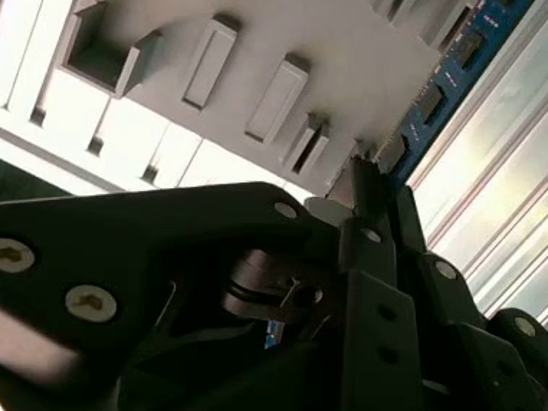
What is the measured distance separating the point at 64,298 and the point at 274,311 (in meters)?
0.046

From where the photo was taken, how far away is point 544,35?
0.334 metres

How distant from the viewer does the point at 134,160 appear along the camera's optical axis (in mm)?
400

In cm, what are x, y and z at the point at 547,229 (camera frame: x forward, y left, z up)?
(39.3, -19.7, -1.7)

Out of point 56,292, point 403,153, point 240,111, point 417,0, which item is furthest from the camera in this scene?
point 240,111

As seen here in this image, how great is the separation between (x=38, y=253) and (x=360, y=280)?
0.172ft

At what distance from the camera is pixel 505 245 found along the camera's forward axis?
1.319ft

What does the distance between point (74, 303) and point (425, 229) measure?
353mm

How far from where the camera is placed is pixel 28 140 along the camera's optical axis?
40.0cm

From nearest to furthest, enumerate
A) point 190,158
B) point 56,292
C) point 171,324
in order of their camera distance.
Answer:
point 56,292, point 171,324, point 190,158

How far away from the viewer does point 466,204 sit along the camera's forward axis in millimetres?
390

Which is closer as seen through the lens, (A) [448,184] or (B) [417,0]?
(B) [417,0]

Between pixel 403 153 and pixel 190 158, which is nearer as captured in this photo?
pixel 403 153

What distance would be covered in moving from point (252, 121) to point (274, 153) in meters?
0.027

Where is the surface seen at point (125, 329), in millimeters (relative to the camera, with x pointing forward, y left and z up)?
(75, 19, -16)

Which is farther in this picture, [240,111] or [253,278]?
[240,111]

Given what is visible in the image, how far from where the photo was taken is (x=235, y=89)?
0.362 meters

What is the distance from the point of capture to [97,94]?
1.249ft

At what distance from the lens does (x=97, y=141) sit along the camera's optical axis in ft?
1.307

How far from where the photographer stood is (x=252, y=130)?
366 millimetres

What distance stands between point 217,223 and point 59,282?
3.3cm

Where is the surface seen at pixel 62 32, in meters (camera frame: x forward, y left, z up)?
(0.364, 0.127, 0.104)

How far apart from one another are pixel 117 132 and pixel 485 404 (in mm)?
346
